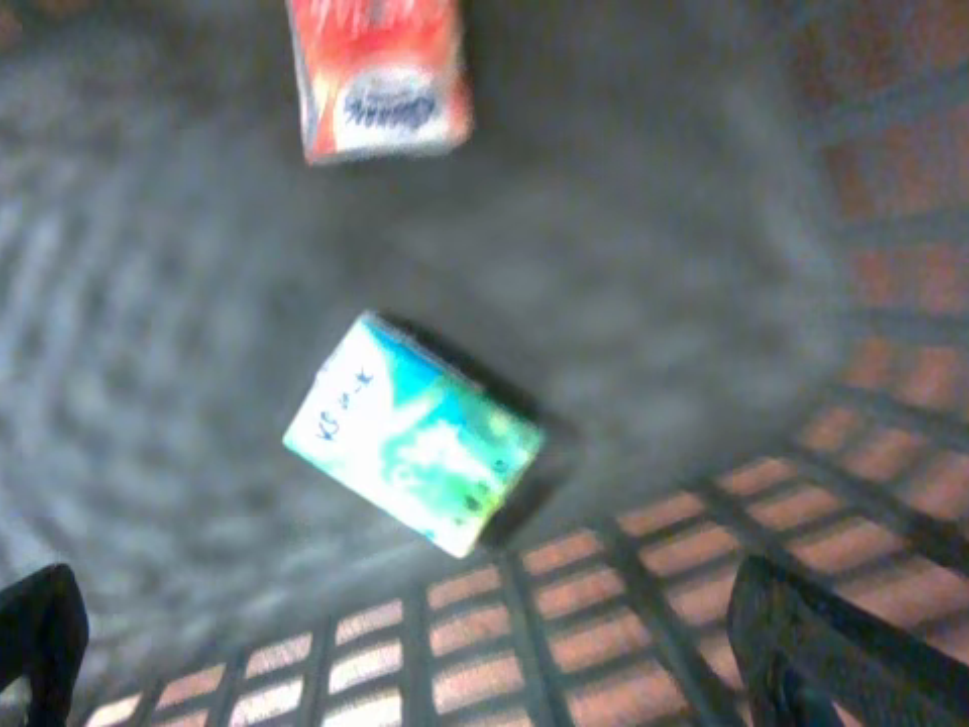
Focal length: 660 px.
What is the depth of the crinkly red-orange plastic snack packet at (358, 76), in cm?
19.7
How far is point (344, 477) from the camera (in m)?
0.215
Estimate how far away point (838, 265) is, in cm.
21.9
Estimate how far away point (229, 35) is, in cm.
22.2
